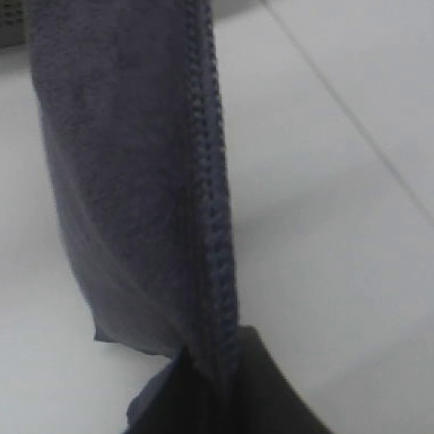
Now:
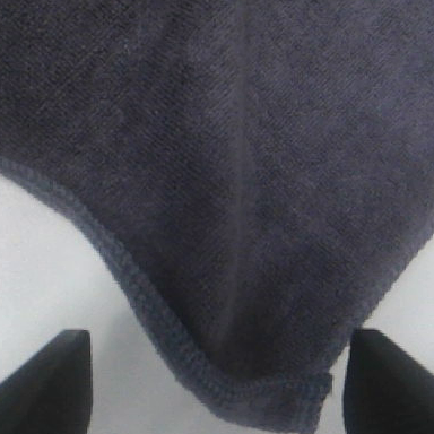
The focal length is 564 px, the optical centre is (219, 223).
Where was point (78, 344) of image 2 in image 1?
on the gripper
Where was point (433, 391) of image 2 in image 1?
on the gripper
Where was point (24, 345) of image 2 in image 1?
out of view
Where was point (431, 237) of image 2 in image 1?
out of view
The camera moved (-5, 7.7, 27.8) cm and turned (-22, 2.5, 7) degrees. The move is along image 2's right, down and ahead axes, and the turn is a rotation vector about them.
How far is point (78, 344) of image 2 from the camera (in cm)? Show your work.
In image 1: it moves with the camera, so can't triangulate
Estimated depth ~ 10.7 cm
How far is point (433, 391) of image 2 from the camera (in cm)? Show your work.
In image 1: it moves with the camera, so can't triangulate
Estimated depth ~ 9.1 cm
